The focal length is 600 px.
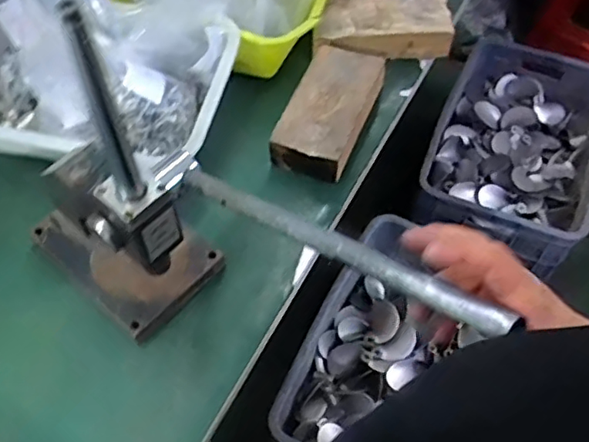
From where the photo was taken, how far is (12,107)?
73.3 cm

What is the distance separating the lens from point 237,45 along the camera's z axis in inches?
28.45

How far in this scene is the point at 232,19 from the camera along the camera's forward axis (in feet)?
2.415

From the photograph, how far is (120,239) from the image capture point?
0.516 metres

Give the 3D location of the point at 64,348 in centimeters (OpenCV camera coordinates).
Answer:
(-23.3, 12.9, 58.9)

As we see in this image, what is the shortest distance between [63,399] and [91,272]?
13.0 cm

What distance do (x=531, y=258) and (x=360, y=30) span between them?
72.3 cm

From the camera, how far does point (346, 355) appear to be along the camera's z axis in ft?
3.779

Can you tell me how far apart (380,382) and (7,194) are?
735 mm

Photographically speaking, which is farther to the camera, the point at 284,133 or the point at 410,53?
the point at 410,53

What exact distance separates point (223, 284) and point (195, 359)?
0.086 m

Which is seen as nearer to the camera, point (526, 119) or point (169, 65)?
point (169, 65)

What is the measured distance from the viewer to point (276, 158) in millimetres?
714

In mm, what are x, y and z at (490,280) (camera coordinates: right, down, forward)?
(114, 35, 357)

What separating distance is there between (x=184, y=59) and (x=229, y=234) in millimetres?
230

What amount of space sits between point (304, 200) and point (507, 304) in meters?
0.376

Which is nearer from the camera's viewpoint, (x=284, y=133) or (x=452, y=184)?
(x=284, y=133)

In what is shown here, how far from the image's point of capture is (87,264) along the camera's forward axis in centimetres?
61.8

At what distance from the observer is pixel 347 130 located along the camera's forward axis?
0.688 metres

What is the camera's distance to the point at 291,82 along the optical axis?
79.4 cm

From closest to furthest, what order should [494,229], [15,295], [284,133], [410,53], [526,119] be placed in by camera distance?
[15,295] < [284,133] < [410,53] < [494,229] < [526,119]

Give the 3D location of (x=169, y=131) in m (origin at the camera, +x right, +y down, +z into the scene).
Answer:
(-0.142, -0.101, 0.679)

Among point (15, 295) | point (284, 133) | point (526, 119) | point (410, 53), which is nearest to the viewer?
point (15, 295)
